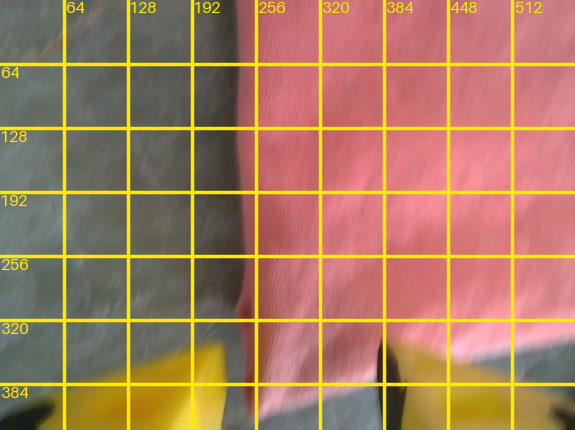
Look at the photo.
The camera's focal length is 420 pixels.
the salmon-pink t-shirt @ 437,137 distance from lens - 10.5 cm
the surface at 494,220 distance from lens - 12.1 cm
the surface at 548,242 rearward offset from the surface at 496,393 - 6.2 cm
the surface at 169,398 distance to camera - 6.9 cm
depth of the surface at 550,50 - 11.2 cm
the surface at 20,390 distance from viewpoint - 10.3 cm
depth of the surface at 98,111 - 9.1 cm
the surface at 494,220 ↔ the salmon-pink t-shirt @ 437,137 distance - 3.5 cm
